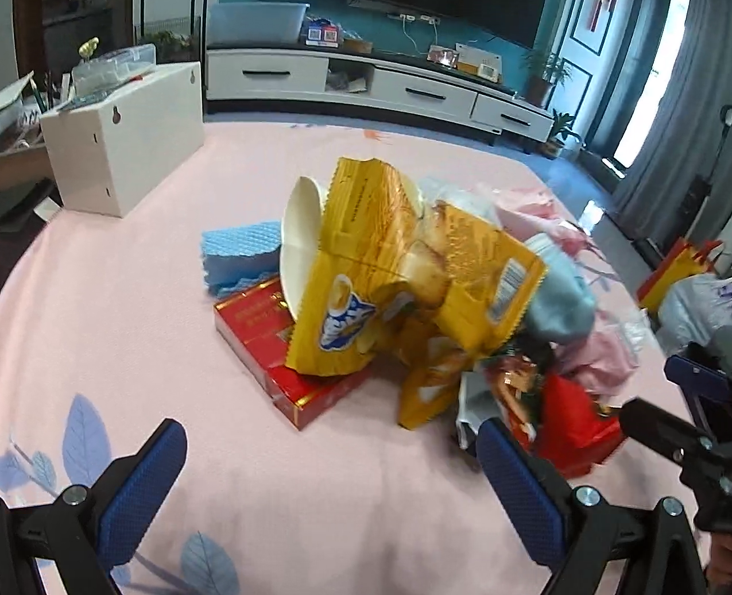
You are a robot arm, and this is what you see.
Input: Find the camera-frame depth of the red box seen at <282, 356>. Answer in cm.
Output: 19.1 cm.
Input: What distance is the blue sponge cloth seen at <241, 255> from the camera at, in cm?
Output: 22.1 cm.
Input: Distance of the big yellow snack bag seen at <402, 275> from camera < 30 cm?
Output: Yes.
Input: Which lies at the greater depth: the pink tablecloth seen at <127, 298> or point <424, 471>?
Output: The pink tablecloth seen at <127, 298>.
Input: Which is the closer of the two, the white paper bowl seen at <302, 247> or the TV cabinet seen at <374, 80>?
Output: The white paper bowl.
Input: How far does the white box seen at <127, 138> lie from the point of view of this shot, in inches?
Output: 9.3 in.
